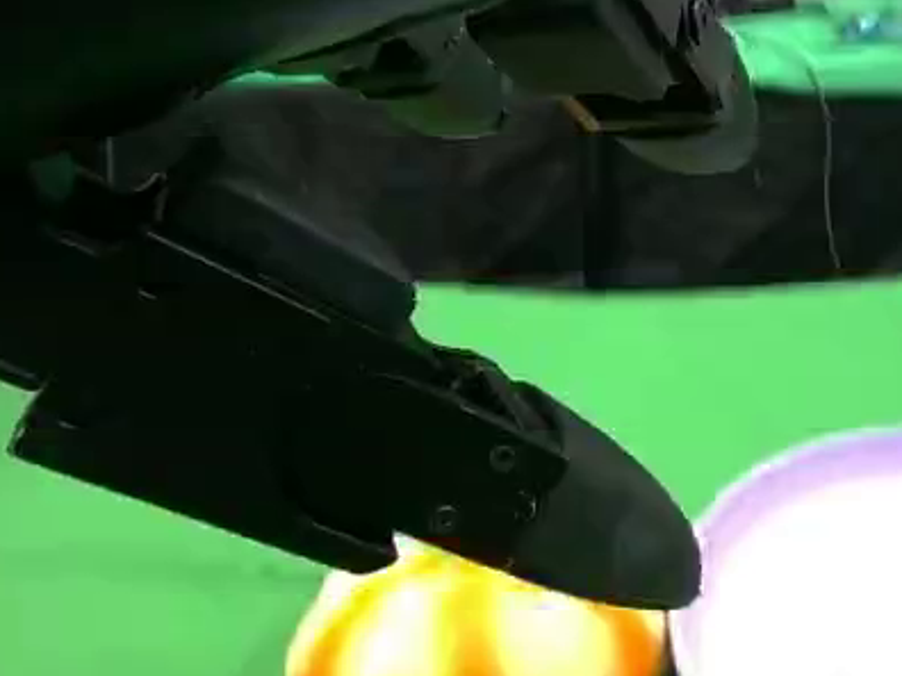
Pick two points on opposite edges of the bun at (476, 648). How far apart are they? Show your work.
Actual size ≈ 10.2 cm
Endpoints: (290, 648), (666, 648)
Apparent size = 666 − 290 = 376 px
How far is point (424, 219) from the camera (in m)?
0.940
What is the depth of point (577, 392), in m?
0.442
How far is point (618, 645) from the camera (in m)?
0.232
